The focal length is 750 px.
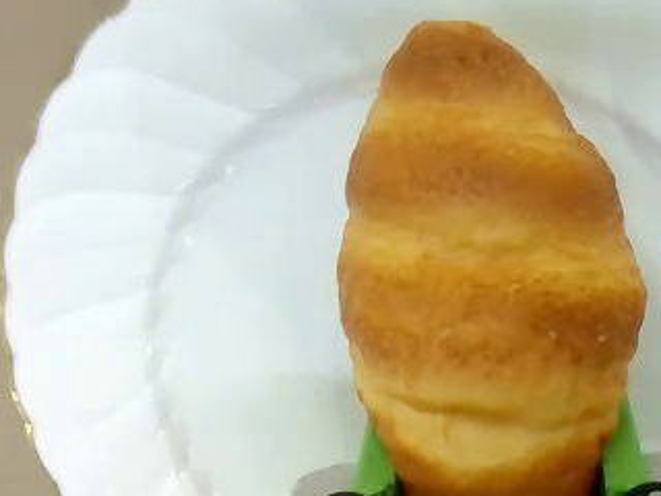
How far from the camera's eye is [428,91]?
0.392ft

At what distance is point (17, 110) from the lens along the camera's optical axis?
0.596ft

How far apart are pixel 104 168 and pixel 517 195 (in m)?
0.10

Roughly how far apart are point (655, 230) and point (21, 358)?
15.8 centimetres

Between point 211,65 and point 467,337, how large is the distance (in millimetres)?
83

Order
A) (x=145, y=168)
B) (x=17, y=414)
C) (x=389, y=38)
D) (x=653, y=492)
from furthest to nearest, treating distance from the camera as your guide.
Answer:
(x=17, y=414)
(x=145, y=168)
(x=389, y=38)
(x=653, y=492)

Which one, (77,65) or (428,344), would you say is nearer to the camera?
(428,344)

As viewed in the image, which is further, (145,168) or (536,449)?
(145,168)

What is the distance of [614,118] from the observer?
0.14 metres

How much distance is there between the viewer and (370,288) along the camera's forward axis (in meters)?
0.12

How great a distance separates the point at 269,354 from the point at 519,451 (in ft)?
0.25

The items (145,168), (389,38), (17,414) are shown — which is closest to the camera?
(389,38)

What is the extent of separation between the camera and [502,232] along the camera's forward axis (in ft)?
0.36

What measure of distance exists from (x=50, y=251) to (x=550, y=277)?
122 mm

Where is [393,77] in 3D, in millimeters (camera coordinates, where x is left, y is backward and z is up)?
(-10, -125, 29)

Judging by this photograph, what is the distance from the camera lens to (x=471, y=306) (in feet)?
0.36

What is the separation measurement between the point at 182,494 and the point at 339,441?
48 millimetres

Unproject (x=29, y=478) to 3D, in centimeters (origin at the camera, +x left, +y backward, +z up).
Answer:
(9.7, -21.6, -7.2)

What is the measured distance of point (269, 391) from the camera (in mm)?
174

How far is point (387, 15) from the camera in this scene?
0.14 meters

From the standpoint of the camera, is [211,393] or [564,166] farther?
[211,393]

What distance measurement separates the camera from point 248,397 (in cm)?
17.6

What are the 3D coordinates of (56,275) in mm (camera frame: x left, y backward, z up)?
(68, -178, -7)
